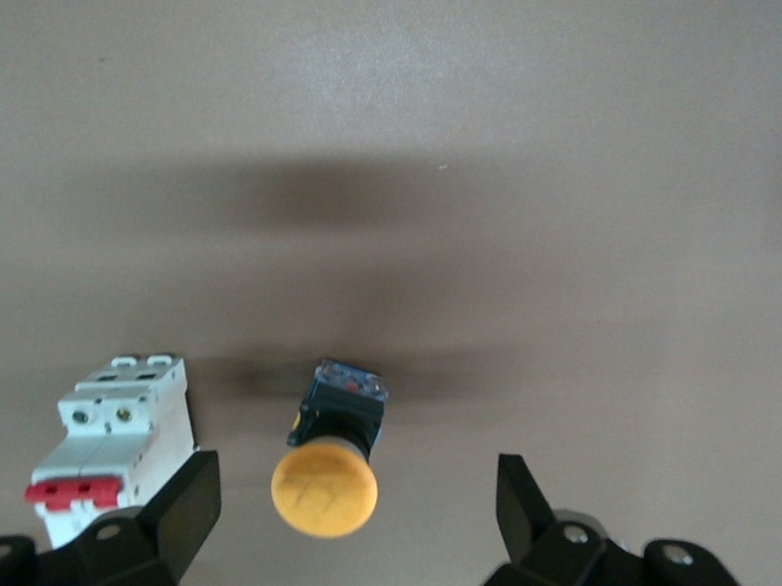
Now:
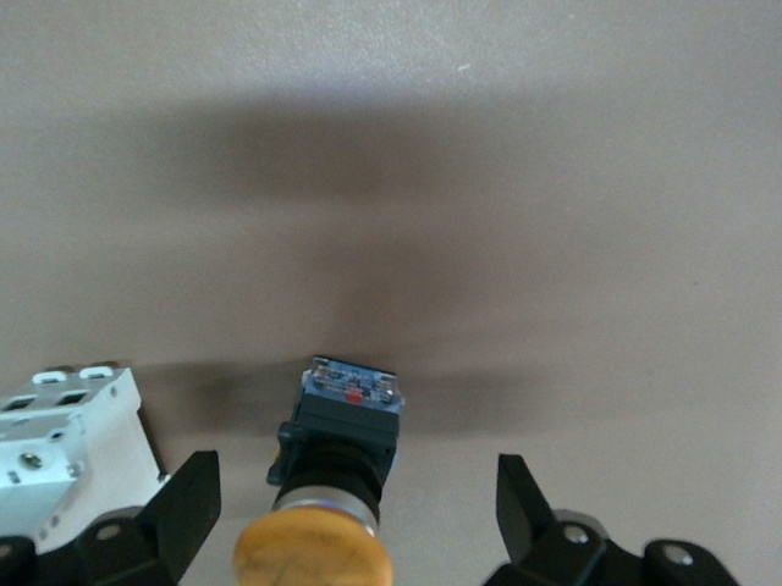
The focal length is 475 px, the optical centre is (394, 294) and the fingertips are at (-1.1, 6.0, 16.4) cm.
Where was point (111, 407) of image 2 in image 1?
[172, 385]
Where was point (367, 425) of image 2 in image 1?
[361, 406]
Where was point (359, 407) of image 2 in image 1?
[356, 394]
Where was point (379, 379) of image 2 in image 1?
[370, 378]
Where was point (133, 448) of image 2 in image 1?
[181, 420]
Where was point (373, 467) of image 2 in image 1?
[365, 432]
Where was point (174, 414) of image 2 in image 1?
[212, 396]
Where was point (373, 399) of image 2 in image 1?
[365, 390]
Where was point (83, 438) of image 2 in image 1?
[157, 404]
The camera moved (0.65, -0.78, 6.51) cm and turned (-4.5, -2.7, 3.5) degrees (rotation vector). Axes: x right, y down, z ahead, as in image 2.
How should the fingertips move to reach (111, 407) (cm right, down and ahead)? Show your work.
Match in image 1: (172, 385)
Lens distortion: small
Corrected for the turn = (172, 385) rotated by (4.5, 2.7, -3.5) degrees = (206, 358)
Shift in x = 206 - 111 = 95 px
Pixels from centre = 206 - 394 = -188 px
Depth = (focal length * move right - pixels from centre * move ahead) / shift = (475 * 0.65 - (-188) * 6.51) / 95 = (308.75 - (-1223.88)) / 95 = 1532.63 / 95 = 16.1 cm
Right of the camera = (x - centre x) * depth / focal length = (111 - 394) * 16.1 / 475 = -9.6 cm
Down from the camera = (y - centre y) * depth / focal length = (407 - 294) * 16.1 / 475 = 3.8 cm
Offset = (right, down, depth) - fingertips = (-9.6, 3.8, 16.1) - (-1.1, 6.0, 16.4) = (-8.5, -2.2, -0.3) cm
Between the fingers? no
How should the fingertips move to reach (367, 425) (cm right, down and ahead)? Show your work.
Match in image 1: (361, 406)
Lens distortion: small
Corrected for the turn = (361, 406) rotated by (4.5, 2.7, -3.5) degrees = (389, 368)
Shift in y = 368 - 425 = -57 px
Pixels from centre = 368 - 294 = 74 px
Depth = (focal length * move down - pixels from centre * move ahead) / shift = (475 * (-0.78) - 74 * 6.51) / (-57) = (-370.5 - 481.74) / (-57) = -852.24 / (-57) = 15.0 cm
Right of the camera = (x - centre x) * depth / focal length = (367 - 394) * 15.0 / 475 = -0.9 cm
Down from the camera = (y - centre y) * depth / focal length = (425 - 294) * 15.0 / 475 = 4.1 cm
Offset = (right, down, depth) - fingertips = (-0.9, 4.1, 15.0) - (-1.1, 6.0, 16.4) = (0.2, -1.9, -1.4) cm
Between the fingers? no
